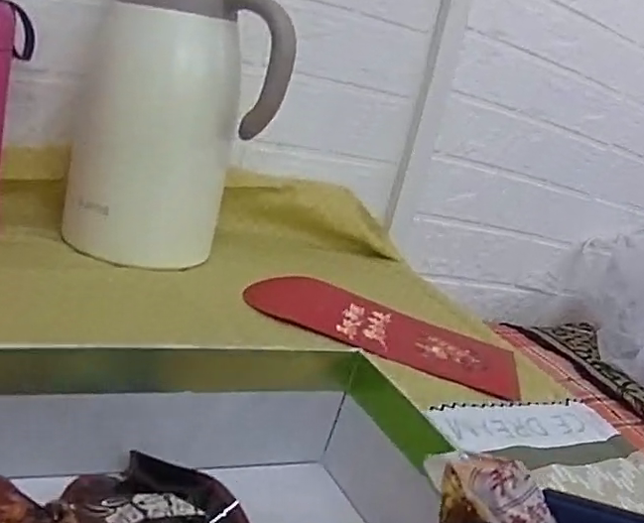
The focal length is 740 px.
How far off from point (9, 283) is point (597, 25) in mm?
790

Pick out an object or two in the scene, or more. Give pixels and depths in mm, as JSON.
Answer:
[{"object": "box", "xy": [43, 372], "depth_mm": 282}]

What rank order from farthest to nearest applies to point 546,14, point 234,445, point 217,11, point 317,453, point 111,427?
point 546,14, point 217,11, point 317,453, point 234,445, point 111,427

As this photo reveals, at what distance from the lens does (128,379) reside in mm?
304

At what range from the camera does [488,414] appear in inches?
19.58

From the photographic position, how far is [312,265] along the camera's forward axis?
2.279ft

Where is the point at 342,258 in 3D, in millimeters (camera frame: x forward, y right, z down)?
(748, 21, -3)

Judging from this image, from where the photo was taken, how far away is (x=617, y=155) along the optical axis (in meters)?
1.01

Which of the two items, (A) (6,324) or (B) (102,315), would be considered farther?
(B) (102,315)

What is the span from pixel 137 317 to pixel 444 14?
0.50 metres

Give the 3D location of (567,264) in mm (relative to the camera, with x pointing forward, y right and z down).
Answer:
(1042, 359, -6)

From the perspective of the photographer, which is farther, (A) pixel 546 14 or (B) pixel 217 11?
(A) pixel 546 14

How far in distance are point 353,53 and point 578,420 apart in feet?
1.39

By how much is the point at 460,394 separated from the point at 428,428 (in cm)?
21.0

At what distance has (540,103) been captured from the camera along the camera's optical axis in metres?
0.90

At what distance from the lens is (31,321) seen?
0.45m

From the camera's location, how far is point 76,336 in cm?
44.6

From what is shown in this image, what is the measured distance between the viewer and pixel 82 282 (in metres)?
0.53
